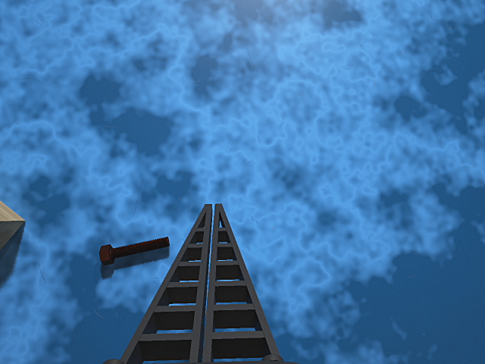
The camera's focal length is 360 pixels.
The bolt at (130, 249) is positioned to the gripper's left.
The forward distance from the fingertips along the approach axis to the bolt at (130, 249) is 2 centimeters.
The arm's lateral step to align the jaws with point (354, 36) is 9 centimeters to the right.
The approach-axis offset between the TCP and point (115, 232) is 3 centimeters.
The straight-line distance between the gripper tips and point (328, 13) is 15 centimeters.
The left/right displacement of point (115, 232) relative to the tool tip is 6 centimeters to the left.
